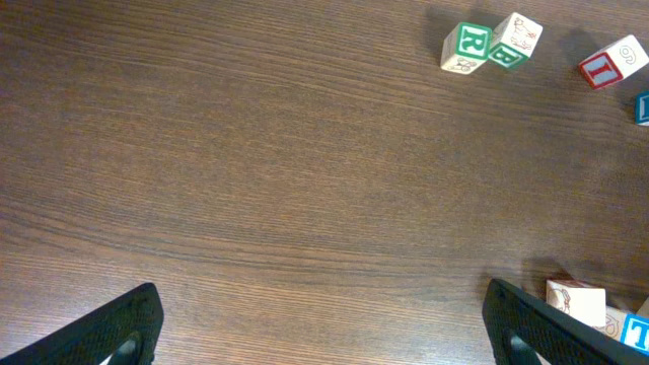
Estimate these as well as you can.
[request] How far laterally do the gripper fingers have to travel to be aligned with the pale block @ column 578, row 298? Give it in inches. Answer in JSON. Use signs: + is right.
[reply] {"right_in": 8.3}
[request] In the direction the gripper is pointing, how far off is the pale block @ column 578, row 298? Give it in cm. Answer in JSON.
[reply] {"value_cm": 13.0}
